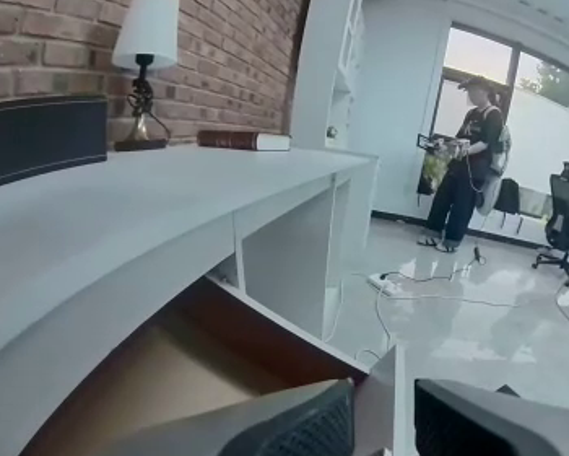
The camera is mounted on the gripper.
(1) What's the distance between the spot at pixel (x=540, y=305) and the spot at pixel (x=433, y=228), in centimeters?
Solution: About 130 cm
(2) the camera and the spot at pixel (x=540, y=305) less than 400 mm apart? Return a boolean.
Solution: False
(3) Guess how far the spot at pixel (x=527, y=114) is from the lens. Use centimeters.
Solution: About 196 cm
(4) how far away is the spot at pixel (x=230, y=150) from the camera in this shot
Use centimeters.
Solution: About 61 cm
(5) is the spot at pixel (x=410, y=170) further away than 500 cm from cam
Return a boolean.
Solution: False
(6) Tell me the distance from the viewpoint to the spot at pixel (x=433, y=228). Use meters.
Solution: About 2.19 m
